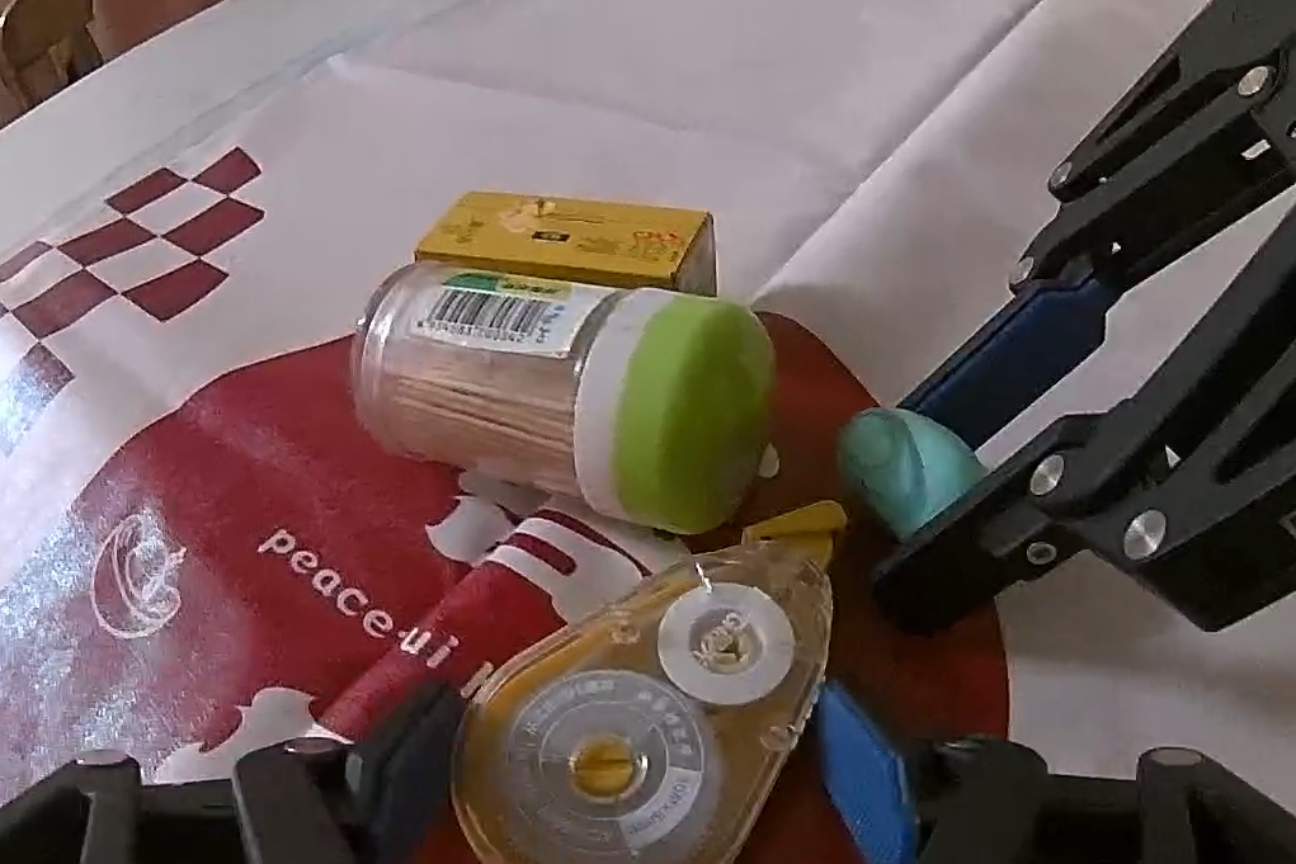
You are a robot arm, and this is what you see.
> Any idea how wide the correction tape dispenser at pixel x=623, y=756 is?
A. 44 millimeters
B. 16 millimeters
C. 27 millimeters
A
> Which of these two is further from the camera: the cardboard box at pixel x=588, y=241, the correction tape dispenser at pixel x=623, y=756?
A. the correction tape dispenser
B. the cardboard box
B
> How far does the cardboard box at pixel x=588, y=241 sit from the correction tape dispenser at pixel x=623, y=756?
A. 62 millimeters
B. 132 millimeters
B
